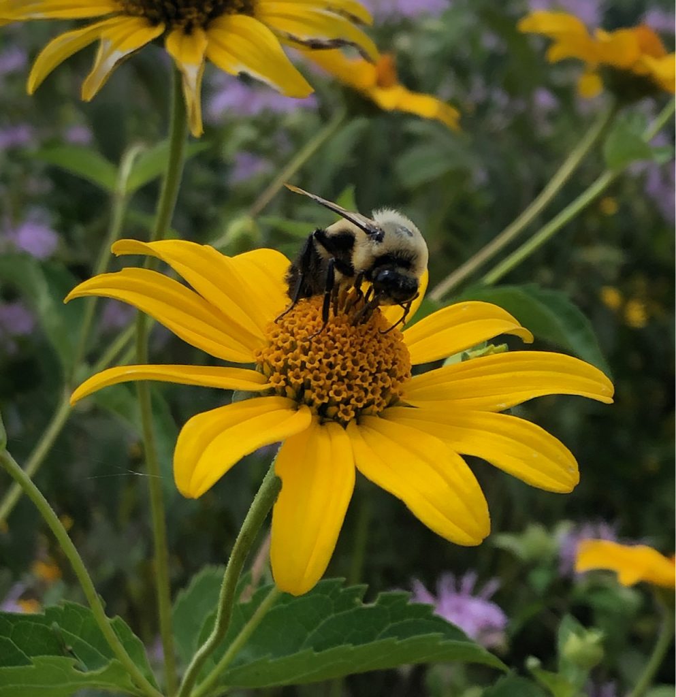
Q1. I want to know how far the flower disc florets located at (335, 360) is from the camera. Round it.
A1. The flower disc florets located at (335, 360) appears at a camera distance of 6 inches.

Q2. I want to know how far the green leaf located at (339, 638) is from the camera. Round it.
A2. The green leaf located at (339, 638) appears at a camera distance of 6 inches.

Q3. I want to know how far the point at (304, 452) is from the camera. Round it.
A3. The point at (304, 452) appears at a camera distance of 5 inches.

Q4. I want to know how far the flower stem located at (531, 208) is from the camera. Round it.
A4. The flower stem located at (531, 208) appears at a camera distance of 10 inches.

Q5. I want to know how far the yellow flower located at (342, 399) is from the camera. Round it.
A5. The yellow flower located at (342, 399) appears at a camera distance of 6 inches.

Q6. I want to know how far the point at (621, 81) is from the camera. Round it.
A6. The point at (621, 81) appears at a camera distance of 10 inches.

